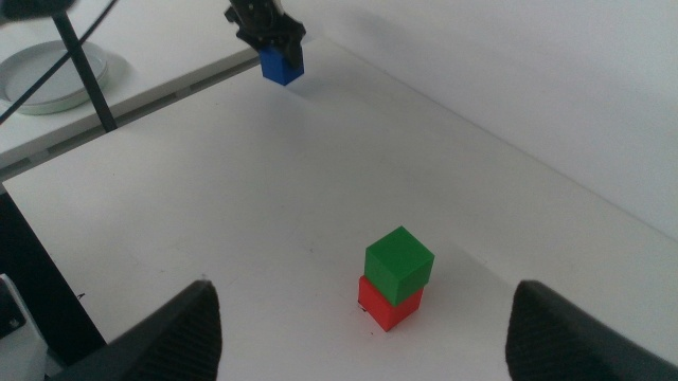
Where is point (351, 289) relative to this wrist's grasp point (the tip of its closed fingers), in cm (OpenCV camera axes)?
(0.7, 8.7, 44.8)

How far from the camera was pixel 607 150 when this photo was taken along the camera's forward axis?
2.067 feet

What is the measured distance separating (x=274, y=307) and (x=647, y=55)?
506 millimetres

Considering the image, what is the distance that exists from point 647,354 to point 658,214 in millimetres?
646

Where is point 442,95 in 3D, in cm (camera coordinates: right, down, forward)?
(17.1, -15.6, 79.8)

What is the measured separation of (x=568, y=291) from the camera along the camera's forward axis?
0.571 meters

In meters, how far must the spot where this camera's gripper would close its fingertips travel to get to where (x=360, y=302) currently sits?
0.445

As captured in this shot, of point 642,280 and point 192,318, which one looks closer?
point 192,318

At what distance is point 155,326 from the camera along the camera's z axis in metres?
0.090

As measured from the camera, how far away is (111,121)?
740 mm

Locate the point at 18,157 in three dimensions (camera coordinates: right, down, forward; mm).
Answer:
(-484, -49, 727)

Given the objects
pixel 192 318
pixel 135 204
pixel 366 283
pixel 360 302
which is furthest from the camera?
pixel 135 204

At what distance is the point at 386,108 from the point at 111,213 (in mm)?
438

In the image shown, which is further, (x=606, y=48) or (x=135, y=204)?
(x=135, y=204)

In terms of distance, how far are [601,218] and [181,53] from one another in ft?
2.405

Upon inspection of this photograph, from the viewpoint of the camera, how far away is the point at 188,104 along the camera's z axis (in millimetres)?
786

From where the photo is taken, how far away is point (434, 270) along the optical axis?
58.6cm

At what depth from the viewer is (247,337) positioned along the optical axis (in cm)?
52.8

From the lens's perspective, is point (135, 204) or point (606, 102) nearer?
point (606, 102)

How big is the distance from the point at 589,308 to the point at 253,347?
0.385 metres

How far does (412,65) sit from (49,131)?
0.586 meters

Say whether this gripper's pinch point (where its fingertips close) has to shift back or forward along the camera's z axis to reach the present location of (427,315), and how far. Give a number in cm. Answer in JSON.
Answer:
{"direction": "forward", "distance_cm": 42.7}

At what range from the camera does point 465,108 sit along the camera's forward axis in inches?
30.47

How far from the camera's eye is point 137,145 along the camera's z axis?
2.374 feet

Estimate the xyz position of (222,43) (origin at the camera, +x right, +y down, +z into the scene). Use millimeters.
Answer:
(-216, -271, 894)

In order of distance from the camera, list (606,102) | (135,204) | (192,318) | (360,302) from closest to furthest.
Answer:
(192,318)
(360,302)
(606,102)
(135,204)

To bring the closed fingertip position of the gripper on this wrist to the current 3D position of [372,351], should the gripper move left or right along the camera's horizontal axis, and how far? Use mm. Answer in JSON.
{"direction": "right", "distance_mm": 29}
